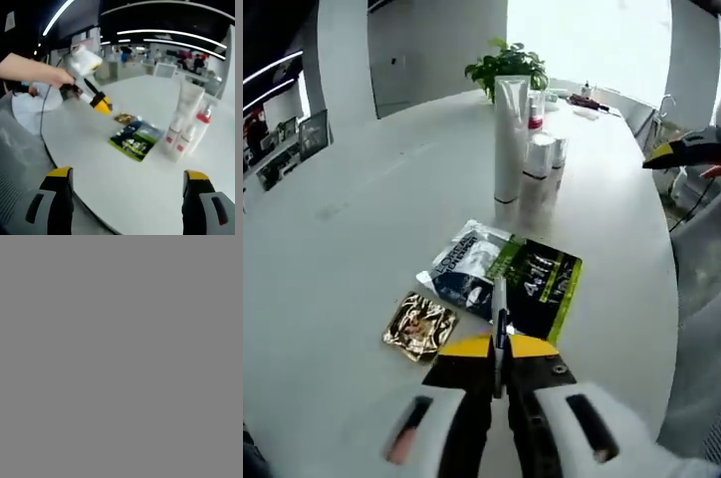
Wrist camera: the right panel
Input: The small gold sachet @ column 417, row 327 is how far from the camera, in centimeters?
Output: About 18.9 cm from the camera.
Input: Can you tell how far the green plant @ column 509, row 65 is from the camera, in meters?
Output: Maybe 0.660 m.
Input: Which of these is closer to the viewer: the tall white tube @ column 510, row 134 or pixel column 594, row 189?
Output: The tall white tube @ column 510, row 134 is in front.
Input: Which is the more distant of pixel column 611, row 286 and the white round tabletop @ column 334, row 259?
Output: That's the white round tabletop @ column 334, row 259.
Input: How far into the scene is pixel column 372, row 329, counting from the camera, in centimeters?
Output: 18.6 cm or so.
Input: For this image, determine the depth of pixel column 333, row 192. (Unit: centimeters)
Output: Depth: 38.2 cm.
